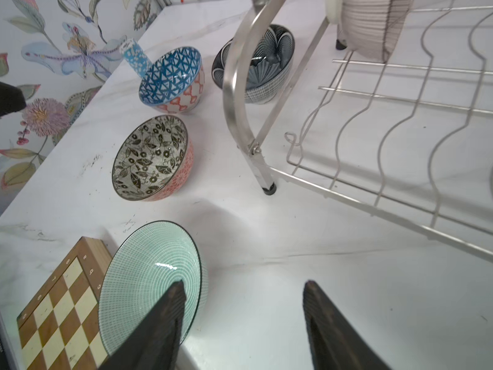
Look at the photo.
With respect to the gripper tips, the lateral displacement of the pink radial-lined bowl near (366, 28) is 10.5 centimetres to the right.
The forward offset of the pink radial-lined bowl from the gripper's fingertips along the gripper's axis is 13.6 centimetres.
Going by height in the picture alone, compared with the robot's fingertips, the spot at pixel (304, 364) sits lower.
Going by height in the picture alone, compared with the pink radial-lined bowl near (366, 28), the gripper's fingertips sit lower.
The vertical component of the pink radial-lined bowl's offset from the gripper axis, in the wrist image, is 11.2 centimetres up.
